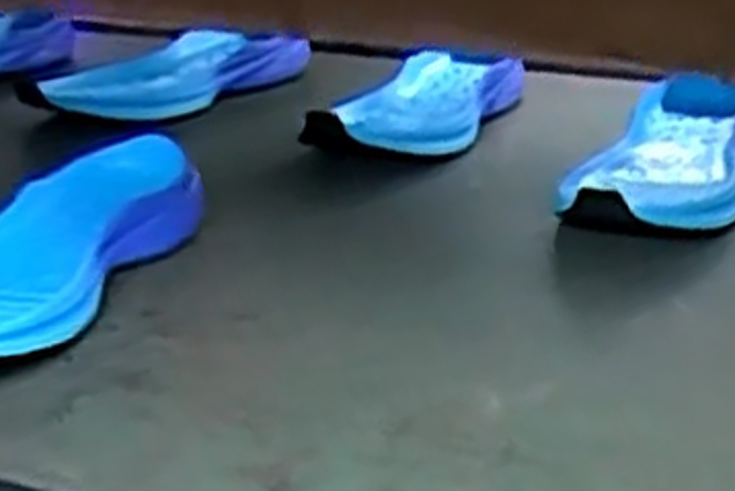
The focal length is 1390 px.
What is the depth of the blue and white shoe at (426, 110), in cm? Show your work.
Edge pixels: (300, 140), (522, 63)
Physical span parallel to the image plane ~ 17.3 cm
Span in pixels = sqrt((522 - 300)**2 + (140 - 63)**2) = 235 px
Distance = focal length * physical span / span in pixels = 1390 * 17.3 / 235 = 102.3 cm
